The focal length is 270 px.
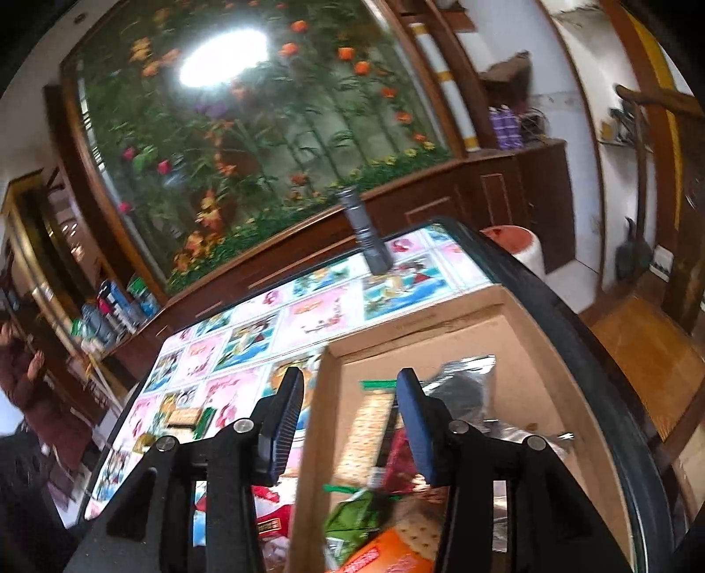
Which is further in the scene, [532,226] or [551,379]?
[532,226]

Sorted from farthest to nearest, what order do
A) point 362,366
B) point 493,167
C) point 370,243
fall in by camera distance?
point 493,167
point 370,243
point 362,366

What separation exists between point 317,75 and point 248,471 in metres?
1.408

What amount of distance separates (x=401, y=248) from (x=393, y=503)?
1.426 feet

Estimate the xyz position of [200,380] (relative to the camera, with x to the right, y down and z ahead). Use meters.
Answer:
(-0.271, 0.140, 0.430)

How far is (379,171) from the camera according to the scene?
117.3cm

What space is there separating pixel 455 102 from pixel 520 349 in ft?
4.598

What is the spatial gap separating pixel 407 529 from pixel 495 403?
0.123 meters

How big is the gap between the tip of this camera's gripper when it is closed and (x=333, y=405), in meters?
0.147

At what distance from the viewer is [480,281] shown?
0.328m

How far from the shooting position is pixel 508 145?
94.9 centimetres

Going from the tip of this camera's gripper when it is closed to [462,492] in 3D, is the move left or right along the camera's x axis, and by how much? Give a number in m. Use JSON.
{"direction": "right", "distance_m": 0.026}

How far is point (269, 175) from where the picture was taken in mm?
1156

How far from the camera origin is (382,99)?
101.3cm

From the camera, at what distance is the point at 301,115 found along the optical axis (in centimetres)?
102.5

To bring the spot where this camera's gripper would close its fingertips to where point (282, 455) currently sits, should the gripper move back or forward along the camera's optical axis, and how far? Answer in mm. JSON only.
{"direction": "back", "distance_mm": 53}

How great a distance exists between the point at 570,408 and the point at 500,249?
296 millimetres

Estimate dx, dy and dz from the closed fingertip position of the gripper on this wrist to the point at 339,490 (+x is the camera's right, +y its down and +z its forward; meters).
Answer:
(-0.007, 0.105, 0.042)

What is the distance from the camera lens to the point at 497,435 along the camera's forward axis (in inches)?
5.37

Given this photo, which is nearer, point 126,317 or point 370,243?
point 370,243

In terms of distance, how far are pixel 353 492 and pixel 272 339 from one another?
31.3 cm

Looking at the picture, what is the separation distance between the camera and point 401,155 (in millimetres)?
1136

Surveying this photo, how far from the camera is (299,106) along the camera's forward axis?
100.2cm

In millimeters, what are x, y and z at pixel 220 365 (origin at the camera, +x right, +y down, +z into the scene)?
(-232, 111, 444)

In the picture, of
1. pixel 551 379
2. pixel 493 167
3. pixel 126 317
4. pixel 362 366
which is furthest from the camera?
pixel 126 317

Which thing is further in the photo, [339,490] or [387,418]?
[387,418]

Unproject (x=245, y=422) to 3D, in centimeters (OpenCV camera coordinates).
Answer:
(-3.3, 3.8, 7.6)
